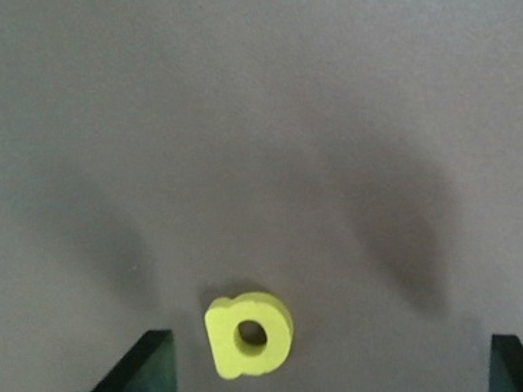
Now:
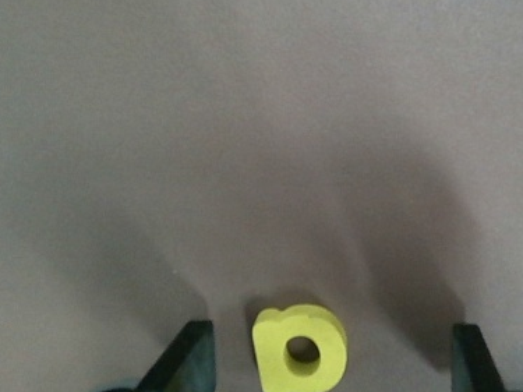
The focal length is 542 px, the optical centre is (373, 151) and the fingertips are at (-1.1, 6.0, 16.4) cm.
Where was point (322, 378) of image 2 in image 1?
[270, 357]
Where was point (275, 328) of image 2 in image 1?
[225, 314]
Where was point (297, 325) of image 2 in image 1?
[244, 311]
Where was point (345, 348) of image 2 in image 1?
[289, 330]
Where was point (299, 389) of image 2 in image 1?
[250, 369]
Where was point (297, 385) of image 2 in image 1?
[248, 365]
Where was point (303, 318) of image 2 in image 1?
[249, 304]
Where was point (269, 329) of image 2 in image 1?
[220, 316]
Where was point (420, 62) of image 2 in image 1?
[345, 70]
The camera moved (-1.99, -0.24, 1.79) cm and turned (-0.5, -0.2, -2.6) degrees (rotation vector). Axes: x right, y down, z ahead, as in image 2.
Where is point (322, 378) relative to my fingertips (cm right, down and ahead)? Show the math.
In image 1: (270, 357)
Lens distortion: small
Corrected for the turn = (270, 357) rotated by (0.5, 0.2, 2.6) degrees = (263, 347)
Shift in x = 263 − 322 = -59 px
Pixels from centre = 263 − 373 = -110 px
Depth = (focal length × move right − pixels from centre × move ahead) ÷ shift = (542 × (-1.99) − (-110) × 1.79) ÷ (-59) = (-1078.58 − (-196.9)) ÷ (-59) = -881.68 ÷ (-59) = 14.9 cm
Right of the camera = (x − centre x) × depth ÷ focal length = (322 − 373) × 14.9 ÷ 542 = -1.4 cm
Down from the camera = (y − centre y) × depth ÷ focal length = (378 − 151) × 14.9 ÷ 542 = 6.2 cm
Offset = (right, down, depth) − fingertips = (-1.4, 6.2, 14.9) − (-1.1, 6.0, 16.4) = (-0.3, 0.2, -1.5) cm
Between the fingers? yes
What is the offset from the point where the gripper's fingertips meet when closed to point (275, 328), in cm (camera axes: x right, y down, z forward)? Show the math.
In image 1: (225, 314)
Lens distortion: small
Corrected for the turn = (225, 314) rotated by (0.5, 0.2, 2.6) degrees = (220, 302)
Shift in x = 220 − 275 = -55 px
Pixels from centre = 220 − 373 = -153 px
Depth = (focal length × move right − pixels from centre × move ahead) ÷ shift = (542 × (-1.99) − (-153) × 1.79) ÷ (-55) = (-1078.58 − (-273.87)) ÷ (-55) = -804.71 ÷ (-55) = 14.6 cm
Right of the camera = (x − centre x) × depth ÷ focal length = (275 − 373) × 14.6 ÷ 542 = -2.6 cm
Down from the camera = (y − centre y) × depth ÷ focal length = (328 − 151) × 14.6 ÷ 542 = 4.8 cm
Offset = (right, down, depth) − fingertips = (-2.6, 4.8, 14.6) − (-1.1, 6.0, 16.4) = (-1.5, -1.2, -1.8) cm
Between the fingers? maybe
